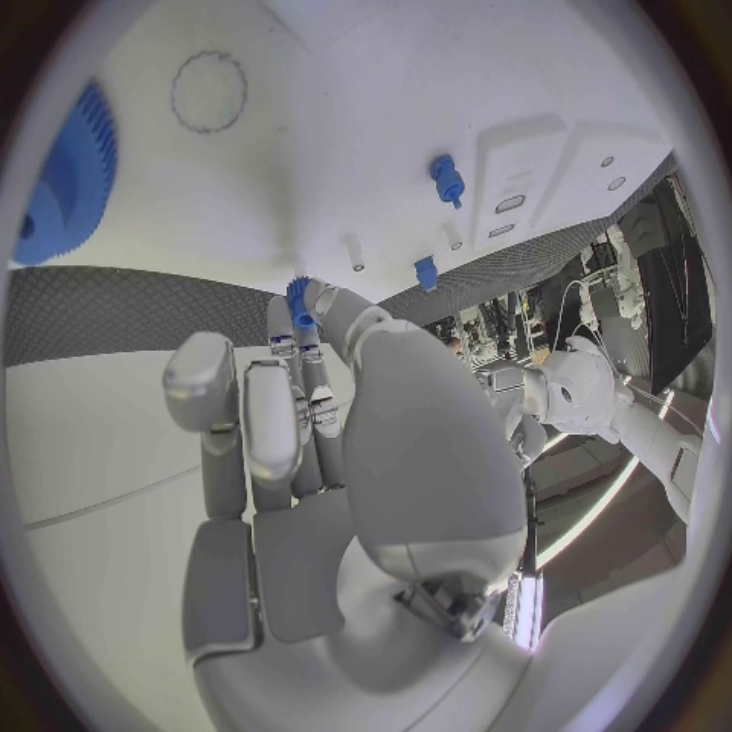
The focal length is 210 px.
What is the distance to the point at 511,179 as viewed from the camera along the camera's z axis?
0.082 m

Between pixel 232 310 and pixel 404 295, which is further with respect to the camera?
pixel 404 295

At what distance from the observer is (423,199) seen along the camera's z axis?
0.105m

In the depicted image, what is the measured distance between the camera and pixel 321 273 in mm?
160

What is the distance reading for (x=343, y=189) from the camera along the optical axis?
87 millimetres

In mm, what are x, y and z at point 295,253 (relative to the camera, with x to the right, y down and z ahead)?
(-42, -59, 124)

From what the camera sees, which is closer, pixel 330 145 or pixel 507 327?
pixel 330 145

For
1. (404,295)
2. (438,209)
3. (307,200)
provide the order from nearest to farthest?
1. (307,200)
2. (438,209)
3. (404,295)

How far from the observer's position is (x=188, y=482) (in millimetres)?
728

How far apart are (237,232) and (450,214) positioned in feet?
0.447

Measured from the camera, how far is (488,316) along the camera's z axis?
628mm

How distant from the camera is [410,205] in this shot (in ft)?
0.357

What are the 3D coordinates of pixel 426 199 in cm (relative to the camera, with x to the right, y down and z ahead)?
(4.0, -8.1, 10.5)

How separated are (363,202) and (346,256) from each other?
5.0cm

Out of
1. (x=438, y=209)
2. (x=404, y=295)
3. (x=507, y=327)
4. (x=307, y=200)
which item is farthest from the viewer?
(x=507, y=327)

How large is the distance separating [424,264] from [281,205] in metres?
0.139

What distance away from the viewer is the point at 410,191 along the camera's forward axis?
0.097m

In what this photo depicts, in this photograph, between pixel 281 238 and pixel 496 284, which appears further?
pixel 496 284

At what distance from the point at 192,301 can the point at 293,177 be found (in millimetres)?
127

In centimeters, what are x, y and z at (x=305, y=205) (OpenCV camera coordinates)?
(-2.7, -6.5, 8.9)

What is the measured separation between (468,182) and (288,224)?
0.106 meters

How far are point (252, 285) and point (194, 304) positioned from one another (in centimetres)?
5.7

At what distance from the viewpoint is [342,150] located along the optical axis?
66mm
